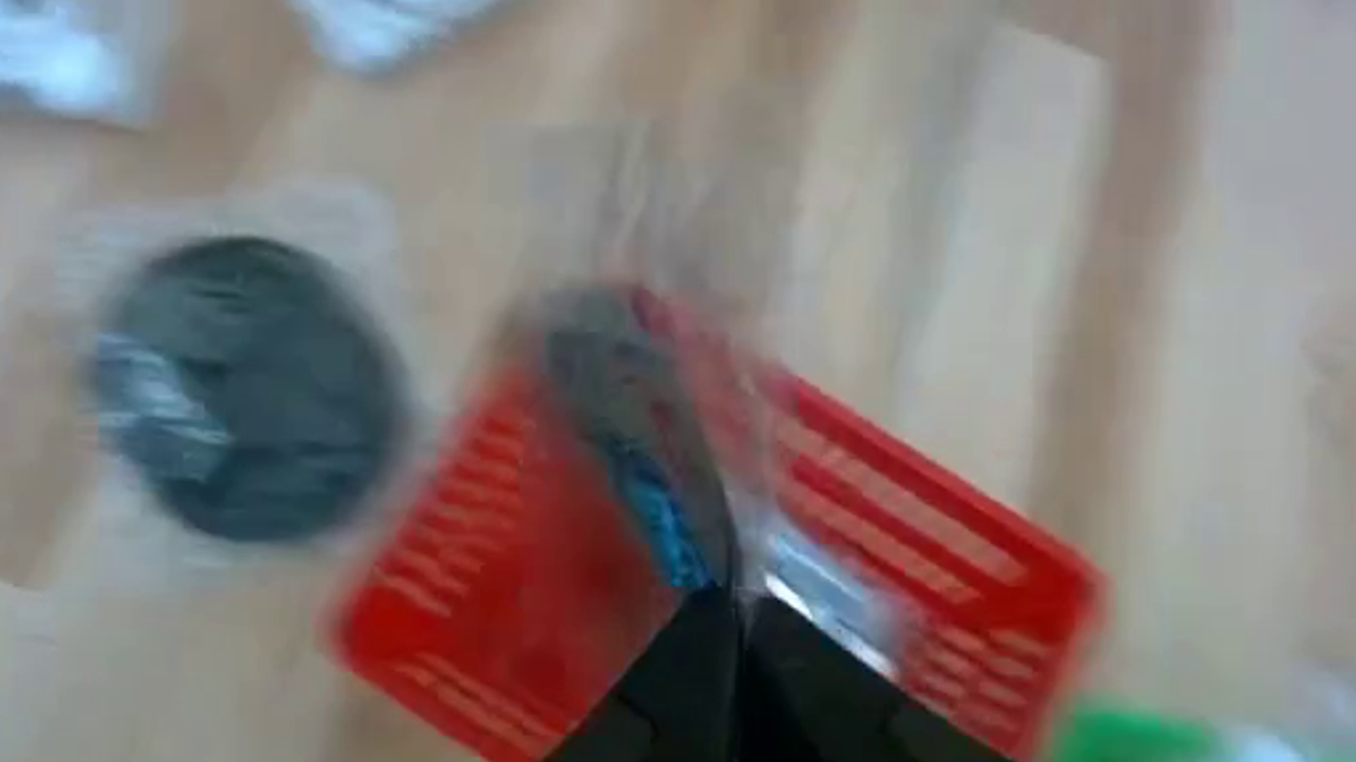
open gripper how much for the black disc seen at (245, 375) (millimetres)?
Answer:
77 millimetres
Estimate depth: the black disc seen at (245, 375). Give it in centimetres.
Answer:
25.0 centimetres
